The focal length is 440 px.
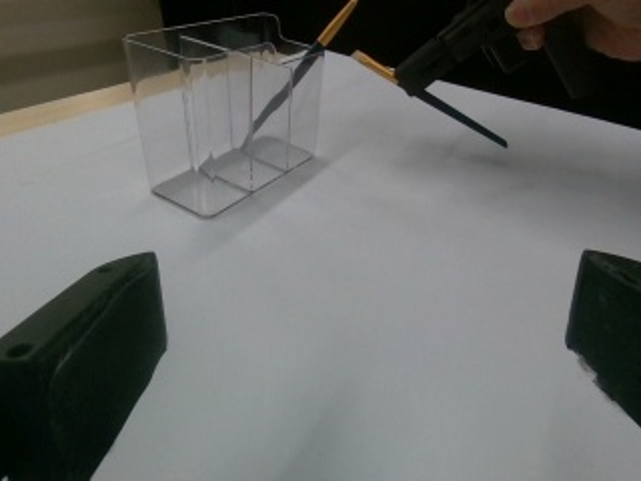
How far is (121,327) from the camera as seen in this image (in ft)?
0.247

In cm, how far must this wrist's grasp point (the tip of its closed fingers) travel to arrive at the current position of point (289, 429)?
9.4

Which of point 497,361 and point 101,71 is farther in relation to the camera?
point 101,71

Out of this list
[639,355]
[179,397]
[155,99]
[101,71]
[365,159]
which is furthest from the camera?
[101,71]

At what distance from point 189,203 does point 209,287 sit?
75 mm

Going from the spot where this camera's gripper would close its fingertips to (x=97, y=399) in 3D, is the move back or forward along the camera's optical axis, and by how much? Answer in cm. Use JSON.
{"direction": "back", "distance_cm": 4.5}

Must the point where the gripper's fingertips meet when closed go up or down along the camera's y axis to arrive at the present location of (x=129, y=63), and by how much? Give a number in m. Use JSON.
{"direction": "up", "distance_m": 0.110}

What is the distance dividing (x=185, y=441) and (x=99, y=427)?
0.110 metres

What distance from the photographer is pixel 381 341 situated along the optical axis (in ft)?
0.701

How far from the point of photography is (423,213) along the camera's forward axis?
0.311 m

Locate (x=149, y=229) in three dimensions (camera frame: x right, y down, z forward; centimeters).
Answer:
(-10.6, -0.7, 26.9)

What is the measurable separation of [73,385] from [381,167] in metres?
0.322

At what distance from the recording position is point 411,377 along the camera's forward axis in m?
0.199

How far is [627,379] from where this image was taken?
0.253 ft

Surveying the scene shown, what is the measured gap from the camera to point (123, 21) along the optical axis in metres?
1.500

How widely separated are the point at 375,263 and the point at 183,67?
5.99 inches

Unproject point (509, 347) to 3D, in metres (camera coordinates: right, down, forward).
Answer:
(0.095, 0.054, 0.218)

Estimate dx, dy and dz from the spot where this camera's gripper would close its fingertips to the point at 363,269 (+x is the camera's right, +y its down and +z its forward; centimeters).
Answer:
(1.5, 1.0, 14.3)

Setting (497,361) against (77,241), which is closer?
(497,361)

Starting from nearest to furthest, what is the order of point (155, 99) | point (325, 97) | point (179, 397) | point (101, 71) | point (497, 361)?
point (179, 397) → point (497, 361) → point (155, 99) → point (325, 97) → point (101, 71)

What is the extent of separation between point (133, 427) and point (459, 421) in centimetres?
13.3

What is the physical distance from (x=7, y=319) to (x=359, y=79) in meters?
0.458

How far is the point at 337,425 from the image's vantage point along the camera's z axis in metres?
0.177

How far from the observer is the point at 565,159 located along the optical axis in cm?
40.2

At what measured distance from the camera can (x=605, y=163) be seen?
1.323 ft

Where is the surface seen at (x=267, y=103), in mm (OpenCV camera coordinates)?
(-34, -88, 280)

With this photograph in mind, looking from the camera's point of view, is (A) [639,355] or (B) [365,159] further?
(B) [365,159]
